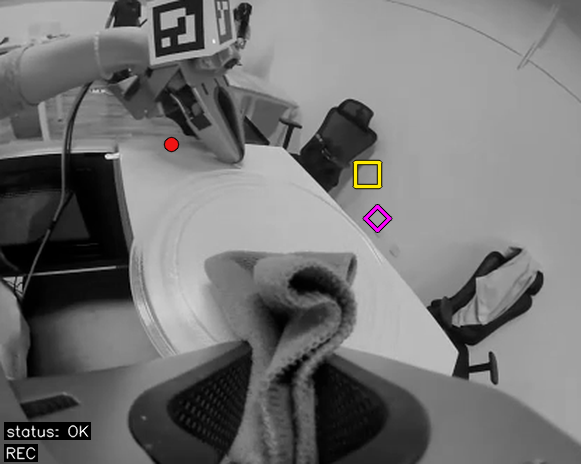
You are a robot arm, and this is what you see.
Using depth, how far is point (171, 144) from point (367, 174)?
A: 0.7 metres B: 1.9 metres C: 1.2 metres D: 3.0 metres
B
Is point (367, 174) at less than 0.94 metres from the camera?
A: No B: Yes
A
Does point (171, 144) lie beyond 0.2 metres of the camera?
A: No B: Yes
B
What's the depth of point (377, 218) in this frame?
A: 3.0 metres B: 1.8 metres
B
